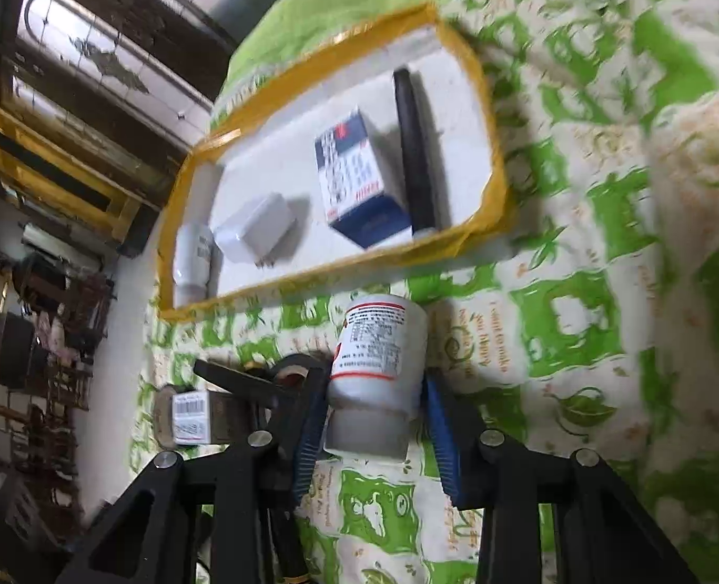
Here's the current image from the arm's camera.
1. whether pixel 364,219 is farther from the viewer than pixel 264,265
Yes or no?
No
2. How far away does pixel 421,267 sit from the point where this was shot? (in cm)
14.2
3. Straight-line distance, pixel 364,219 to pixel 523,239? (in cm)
7.5
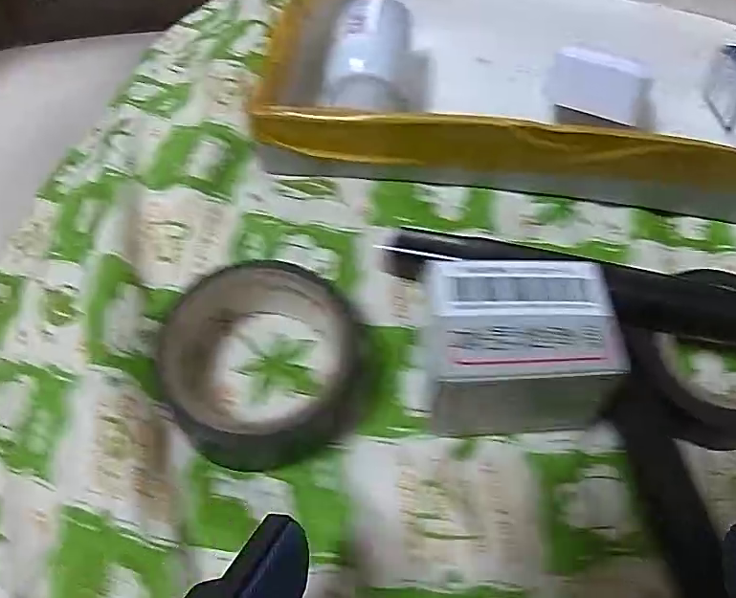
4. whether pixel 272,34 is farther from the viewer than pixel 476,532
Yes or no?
Yes
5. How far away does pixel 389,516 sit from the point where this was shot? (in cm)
14.4
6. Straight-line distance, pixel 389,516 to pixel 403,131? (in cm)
12.4
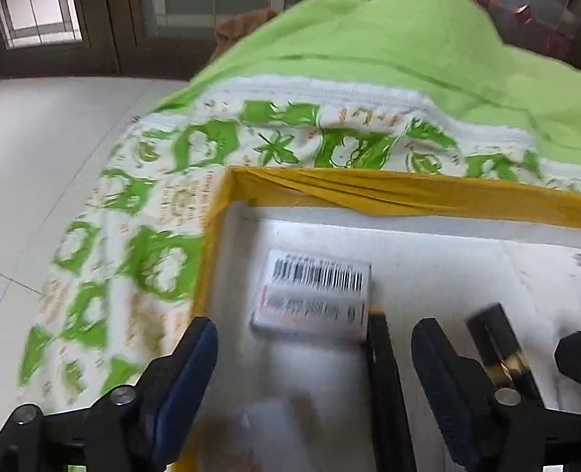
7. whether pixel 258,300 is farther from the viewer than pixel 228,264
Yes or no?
No
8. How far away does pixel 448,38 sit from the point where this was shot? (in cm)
21.6
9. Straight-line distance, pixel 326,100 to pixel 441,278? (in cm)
12.0
